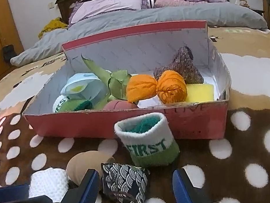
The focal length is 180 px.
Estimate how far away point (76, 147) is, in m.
0.227
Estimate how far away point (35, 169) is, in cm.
20.8
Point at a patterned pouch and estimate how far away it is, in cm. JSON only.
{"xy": [123, 183], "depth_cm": 14.2}
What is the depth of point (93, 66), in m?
0.280
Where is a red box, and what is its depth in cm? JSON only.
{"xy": [74, 123], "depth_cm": 21.3}
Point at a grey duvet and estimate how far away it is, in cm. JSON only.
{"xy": [151, 15], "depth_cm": 83.2}
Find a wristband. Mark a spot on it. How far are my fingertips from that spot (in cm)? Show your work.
Where the fingertips would meet: at (138, 176), depth ≈ 12.9 cm
Wristband: at (147, 143), depth ≈ 15.7 cm
Ahead = object depth − fingertip depth = 15.7 − 12.9 = 2.8 cm
Right of the fingertips ≈ 0.8 cm
Down from the fingertips ≈ -2.2 cm
Straight-line distance = √(ahead² + right² + down²) = √(2.8² + 0.8² + (-2.2)²) = 3.6 cm
